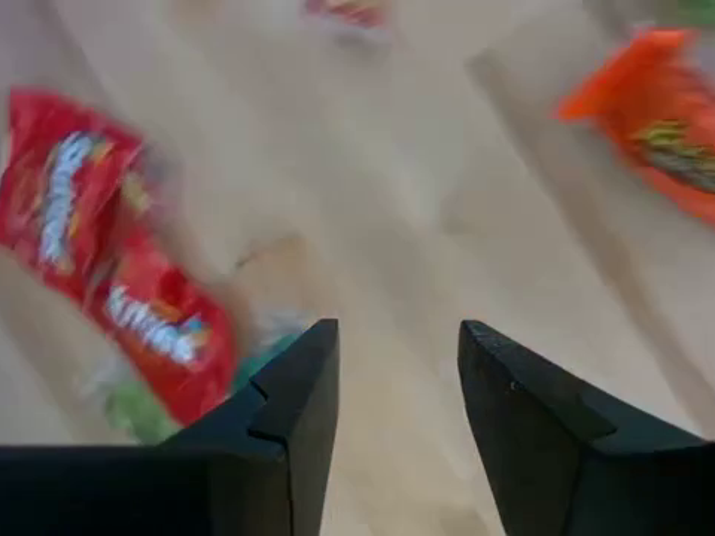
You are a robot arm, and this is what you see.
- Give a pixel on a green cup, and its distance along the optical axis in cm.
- I can't spot any green cup.
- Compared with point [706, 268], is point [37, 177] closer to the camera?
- No.
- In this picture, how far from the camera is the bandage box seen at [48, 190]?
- I don't see the bandage box anywhere in the frame.
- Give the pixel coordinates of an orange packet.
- [697, 142]
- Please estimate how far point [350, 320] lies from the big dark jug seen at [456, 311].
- I can't spot any big dark jug.
